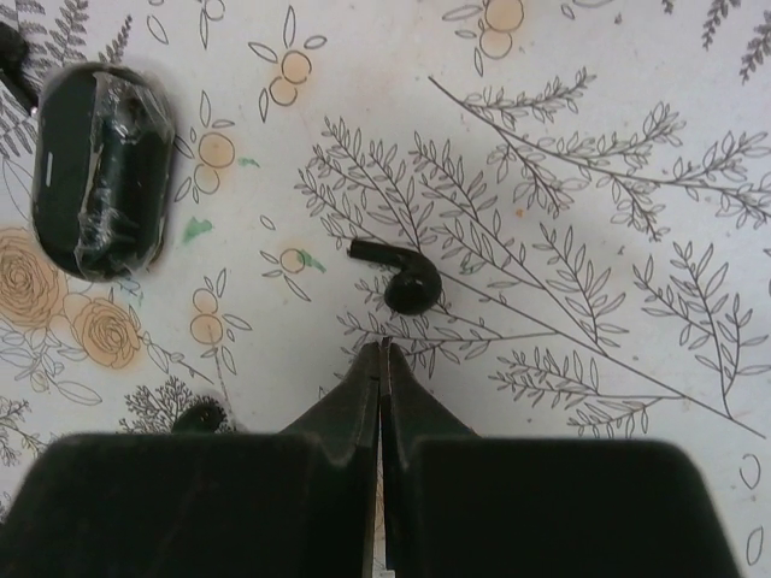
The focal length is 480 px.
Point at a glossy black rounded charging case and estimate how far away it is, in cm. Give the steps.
Pixel: (105, 141)
Edges: (96, 280), (109, 65)
Size in the image = sqrt((109 - 96)^2 + (280 - 65)^2) = 215 px
True size ≈ 6.4 cm
Distance from the camera = focal length * true size / size in the image = 480 * 6.4 / 215 = 14.3 cm
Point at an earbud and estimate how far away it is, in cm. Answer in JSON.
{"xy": [413, 292], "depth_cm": 13.9}
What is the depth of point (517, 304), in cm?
14.1
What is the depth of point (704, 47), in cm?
11.8
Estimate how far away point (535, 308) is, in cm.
14.0
